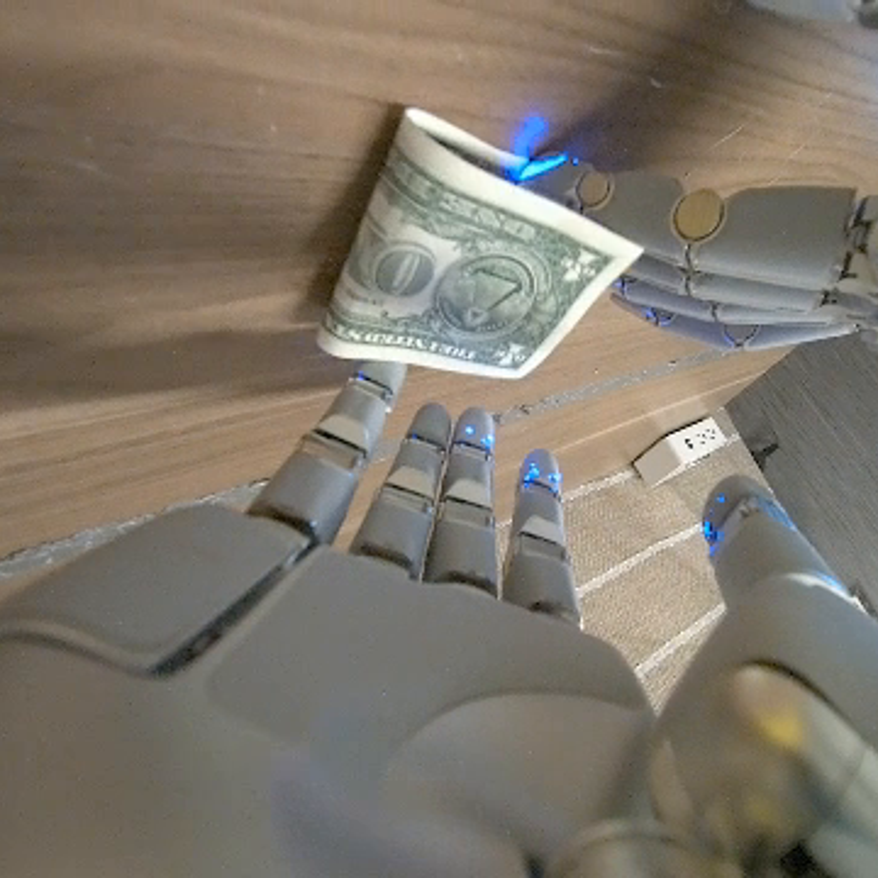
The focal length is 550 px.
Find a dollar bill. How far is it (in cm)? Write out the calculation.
Location: (481, 267)
Opposite edges: (362, 226), (581, 314)
Span in the image = sqrt((581 - 362)**2 + (314 - 226)**2) = 236 px
Physical span ~ 6.7 cm
Distance = focal length * physical span / span in the image = 550 * 6.7 / 236 = 15.6 cm
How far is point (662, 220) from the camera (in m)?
0.142
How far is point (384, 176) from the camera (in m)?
0.130
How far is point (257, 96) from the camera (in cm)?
10.5
